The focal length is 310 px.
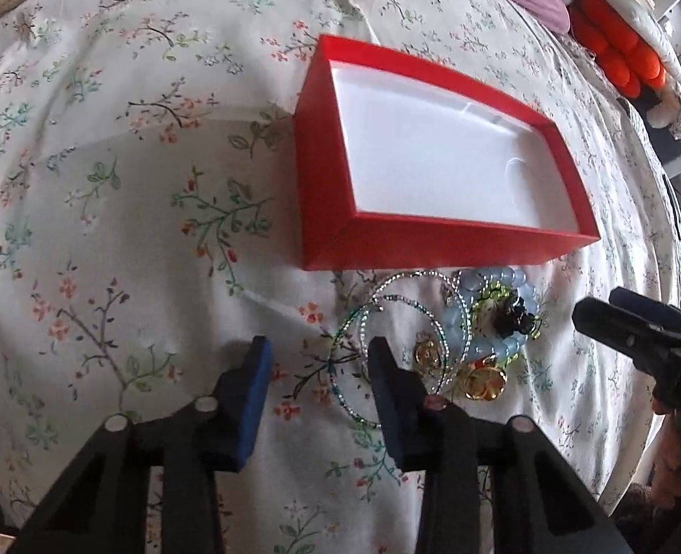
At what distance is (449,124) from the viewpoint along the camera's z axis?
0.140 metres

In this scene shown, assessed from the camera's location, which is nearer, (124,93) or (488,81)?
(124,93)

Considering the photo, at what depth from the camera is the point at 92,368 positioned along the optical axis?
0.095 meters

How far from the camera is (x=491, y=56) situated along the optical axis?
0.822 ft

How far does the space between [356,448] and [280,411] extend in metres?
0.039

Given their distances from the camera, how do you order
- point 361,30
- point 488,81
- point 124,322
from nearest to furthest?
point 124,322 < point 361,30 < point 488,81

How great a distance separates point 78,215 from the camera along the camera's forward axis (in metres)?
0.106

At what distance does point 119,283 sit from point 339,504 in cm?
13.8

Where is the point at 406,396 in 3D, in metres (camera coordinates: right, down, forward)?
(0.020, 0.035, 0.085)

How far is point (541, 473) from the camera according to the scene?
5.3cm

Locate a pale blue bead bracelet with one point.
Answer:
[466,314]

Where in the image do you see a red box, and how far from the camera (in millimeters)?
(326,224), 105 millimeters

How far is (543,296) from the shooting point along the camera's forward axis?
7.54 inches

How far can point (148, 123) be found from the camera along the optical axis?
121 mm

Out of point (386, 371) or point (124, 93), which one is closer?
point (386, 371)

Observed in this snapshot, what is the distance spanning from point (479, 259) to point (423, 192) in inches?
2.20

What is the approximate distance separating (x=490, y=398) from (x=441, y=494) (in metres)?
0.116

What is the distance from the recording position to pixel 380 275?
149 mm

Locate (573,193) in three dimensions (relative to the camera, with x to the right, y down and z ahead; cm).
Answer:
(16.0, -5.5, 16.0)
